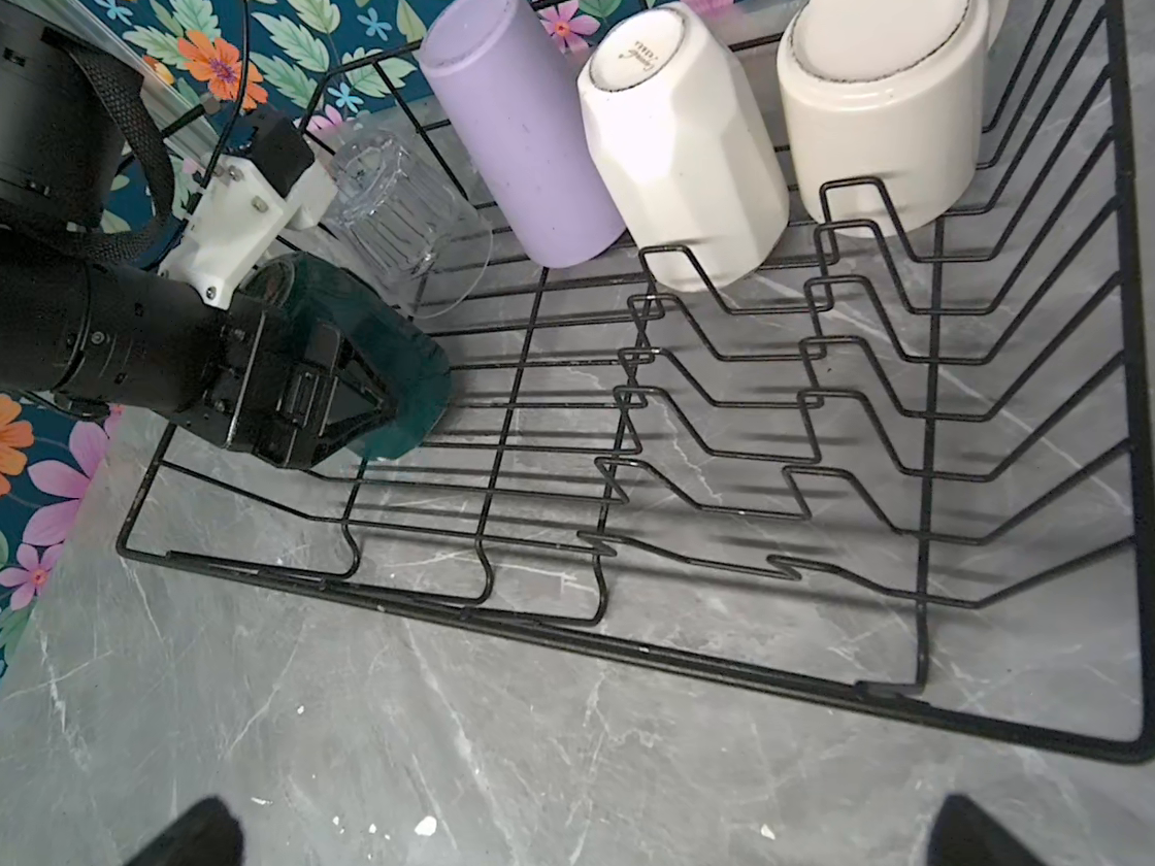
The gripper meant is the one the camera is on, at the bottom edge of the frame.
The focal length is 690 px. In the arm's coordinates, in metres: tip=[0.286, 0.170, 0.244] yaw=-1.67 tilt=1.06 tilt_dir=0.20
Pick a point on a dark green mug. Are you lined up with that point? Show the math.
Dark green mug: pixel (413, 341)
Going straight down, the gripper lands at: (846, 858)
Gap right in the image ≈ -0.184 m
Gap up in the image ≈ 0.248 m
Image right, in the arm's axes = (cos(yaw), sin(yaw)) = (cos(-1.67), sin(-1.67)) = (-0.099, -0.995)
Image up, in the arm's axes = (-sin(yaw), cos(yaw)) = (0.995, -0.099)
Move = gap right · image right + gap up · image up = -0.184 · (-0.099, -0.995) + 0.248 · (0.995, -0.099) = (0.265, 0.159) m
Target = tip + move = (0.286, 0.170) + (0.265, 0.159) = (0.551, 0.329) m
Length of the move = √(0.265² + 0.159²) = 0.309 m
Lined up (within 0.02 m)? 0.309 ≥ 0.02, so no
